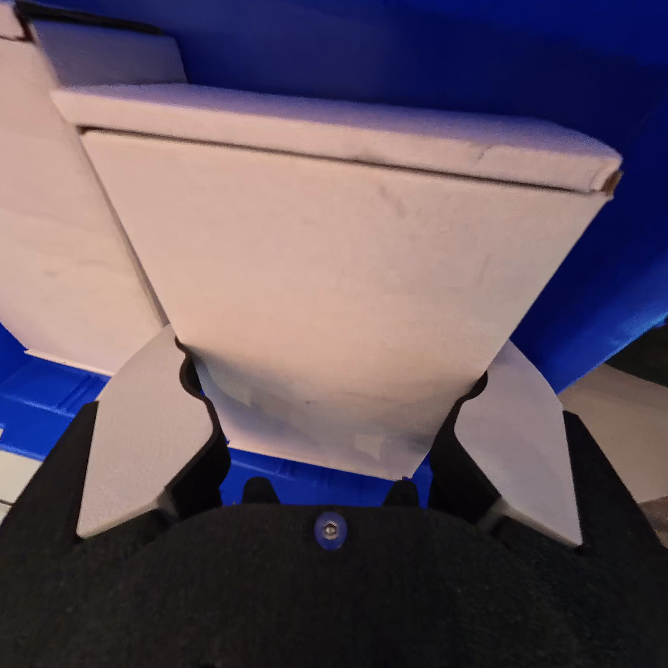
Under 1.5 cm from the camera, the surface at (126, 644)?
A) No B) Yes
A
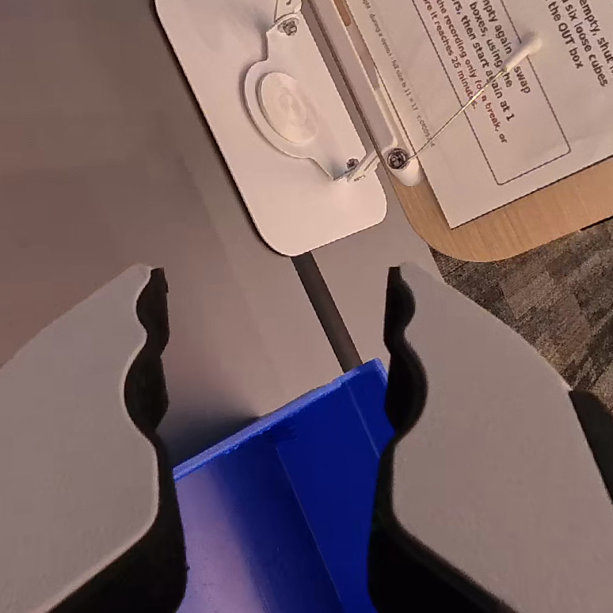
Under 20 cm from the camera, the surface at (443, 504)?
A) No B) Yes
B
